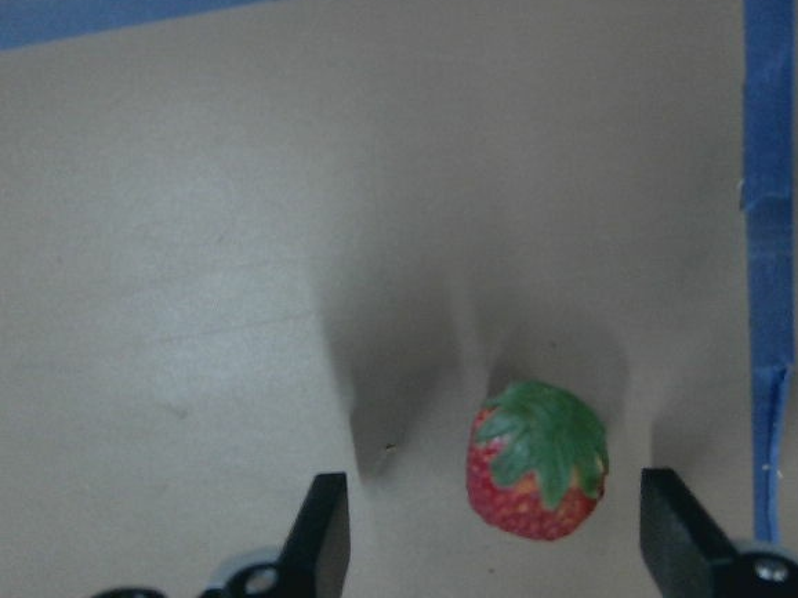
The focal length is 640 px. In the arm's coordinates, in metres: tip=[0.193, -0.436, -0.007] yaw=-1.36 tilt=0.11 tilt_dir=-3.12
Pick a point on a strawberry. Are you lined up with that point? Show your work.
Strawberry: pixel (539, 453)
Going straight down, the gripper lands at: (492, 495)
Error right in the picture ≈ 0.009 m
Error up in the picture ≈ 0.026 m
Picture right, in the arm's axes = (cos(yaw), sin(yaw)) = (cos(-1.36), sin(-1.36)) = (0.209, -0.978)
Picture up, in the arm's axes = (-sin(yaw), cos(yaw)) = (0.978, 0.209)
Move = error right × picture right + error up × picture up = 0.009 × (0.209, -0.978) + 0.026 × (0.978, 0.209) = (0.027, -0.003) m
New position = tip + move = (0.193, -0.436) + (0.027, -0.003) = (0.220, -0.439) m
Distance to move = √(0.027² + (-0.003)²) = 0.027 m
Lined up (within 0.02 m)? 0.027 ≥ 0.02, so no
